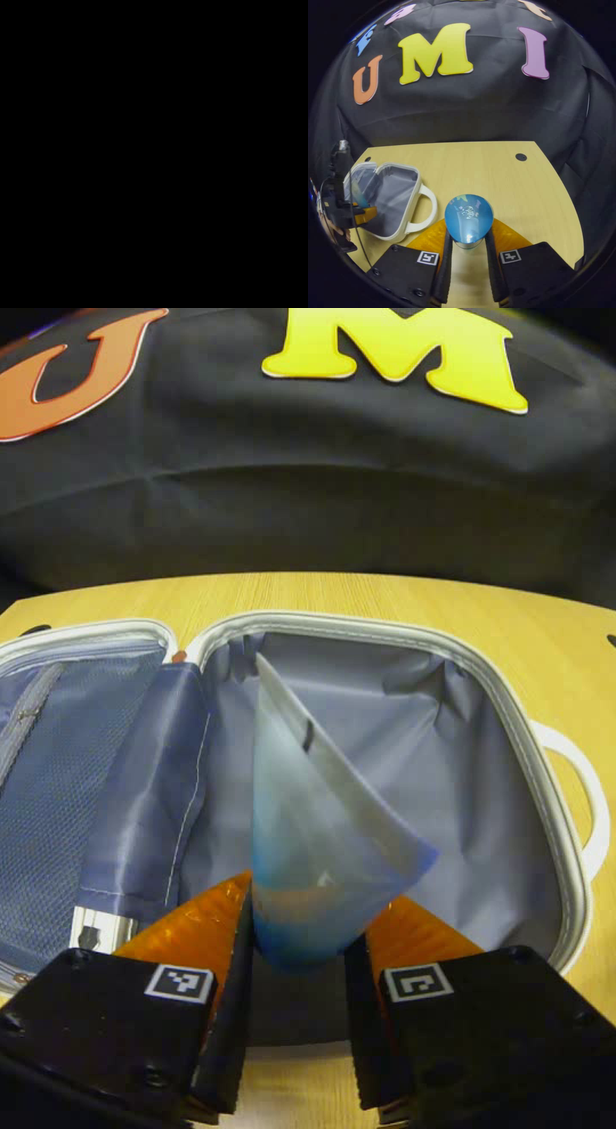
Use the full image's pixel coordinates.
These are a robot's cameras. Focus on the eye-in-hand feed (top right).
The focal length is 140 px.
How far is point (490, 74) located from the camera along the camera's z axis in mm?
517

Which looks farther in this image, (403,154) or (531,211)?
(403,154)

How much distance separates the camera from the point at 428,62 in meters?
0.49

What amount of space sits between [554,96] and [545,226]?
656 mm

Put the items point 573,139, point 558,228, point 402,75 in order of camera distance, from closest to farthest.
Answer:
1. point 558,228
2. point 402,75
3. point 573,139

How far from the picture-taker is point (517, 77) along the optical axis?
51.2cm

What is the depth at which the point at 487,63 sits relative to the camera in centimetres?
48.7

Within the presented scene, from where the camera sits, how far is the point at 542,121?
0.64 meters

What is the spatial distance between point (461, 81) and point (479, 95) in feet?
0.37

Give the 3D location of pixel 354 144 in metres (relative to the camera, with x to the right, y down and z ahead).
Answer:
(-0.783, -0.100, 0.805)

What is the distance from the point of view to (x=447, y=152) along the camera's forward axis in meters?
0.63

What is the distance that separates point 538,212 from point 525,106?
0.53m

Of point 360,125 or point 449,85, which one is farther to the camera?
point 360,125

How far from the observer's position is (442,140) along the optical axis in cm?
76.7

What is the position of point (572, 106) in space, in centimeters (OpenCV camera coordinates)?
(59.4, -31.6, 55.2)

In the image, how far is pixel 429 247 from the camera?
76mm

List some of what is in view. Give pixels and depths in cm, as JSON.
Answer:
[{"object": "table", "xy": [493, 179], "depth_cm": 47.1}, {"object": "bottle", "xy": [468, 216], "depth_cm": 9.3}]

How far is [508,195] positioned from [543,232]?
0.580ft
